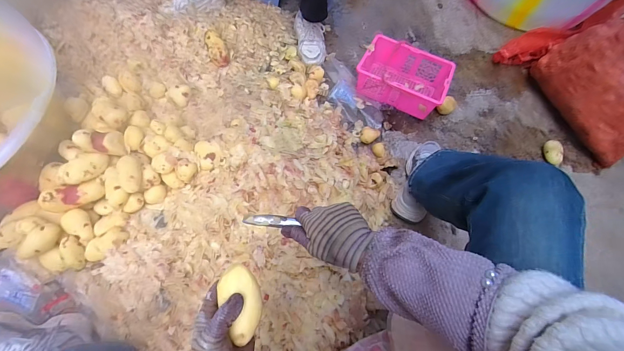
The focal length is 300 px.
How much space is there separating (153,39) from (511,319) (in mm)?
1184

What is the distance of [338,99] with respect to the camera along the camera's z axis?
3.408ft

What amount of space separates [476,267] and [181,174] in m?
0.73

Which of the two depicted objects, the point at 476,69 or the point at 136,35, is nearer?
the point at 136,35

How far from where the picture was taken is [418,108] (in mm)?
954

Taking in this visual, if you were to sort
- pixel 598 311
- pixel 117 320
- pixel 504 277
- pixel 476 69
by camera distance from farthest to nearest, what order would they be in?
pixel 476 69
pixel 117 320
pixel 504 277
pixel 598 311

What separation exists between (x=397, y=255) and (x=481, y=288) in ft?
0.31

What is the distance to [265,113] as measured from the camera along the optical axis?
3.026 feet

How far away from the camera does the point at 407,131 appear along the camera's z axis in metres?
1.00

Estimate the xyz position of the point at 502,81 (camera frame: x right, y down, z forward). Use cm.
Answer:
(69.8, -34.3, 109.8)

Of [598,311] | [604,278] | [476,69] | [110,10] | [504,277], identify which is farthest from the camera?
[476,69]

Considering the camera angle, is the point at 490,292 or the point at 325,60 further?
the point at 325,60

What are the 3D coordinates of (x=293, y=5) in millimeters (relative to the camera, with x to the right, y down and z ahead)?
(-80, -734, 1294)

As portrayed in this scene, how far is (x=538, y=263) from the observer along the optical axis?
362 mm

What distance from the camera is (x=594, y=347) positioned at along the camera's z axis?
0.24 m

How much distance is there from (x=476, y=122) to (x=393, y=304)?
862 mm

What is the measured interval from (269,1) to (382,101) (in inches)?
25.84

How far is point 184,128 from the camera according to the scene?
88.6 centimetres

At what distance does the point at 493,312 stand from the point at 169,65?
109.1 centimetres

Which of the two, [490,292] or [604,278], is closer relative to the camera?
[490,292]

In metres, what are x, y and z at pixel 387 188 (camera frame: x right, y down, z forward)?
(0.217, 0.036, 0.857)

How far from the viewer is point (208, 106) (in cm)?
96.5

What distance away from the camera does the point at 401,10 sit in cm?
126.7
